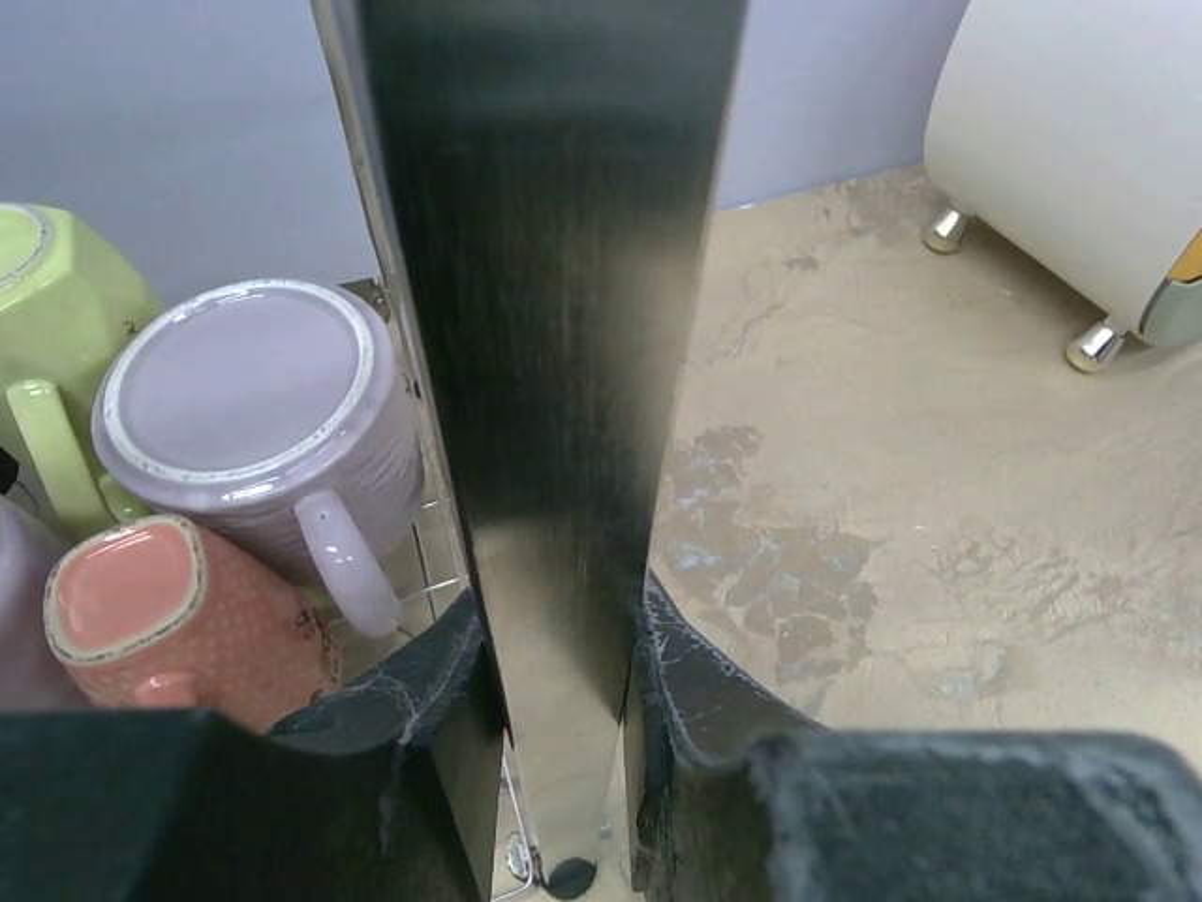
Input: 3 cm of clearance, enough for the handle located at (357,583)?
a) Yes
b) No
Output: a
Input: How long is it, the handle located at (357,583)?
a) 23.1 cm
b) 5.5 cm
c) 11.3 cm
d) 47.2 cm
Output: b
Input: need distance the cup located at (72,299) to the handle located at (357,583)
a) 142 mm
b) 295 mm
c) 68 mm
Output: a
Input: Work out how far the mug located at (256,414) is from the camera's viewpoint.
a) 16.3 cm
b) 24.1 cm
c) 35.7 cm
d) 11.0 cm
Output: b
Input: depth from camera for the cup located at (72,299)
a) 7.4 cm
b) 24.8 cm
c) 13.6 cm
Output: b
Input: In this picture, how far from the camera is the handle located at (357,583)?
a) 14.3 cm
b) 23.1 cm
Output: b
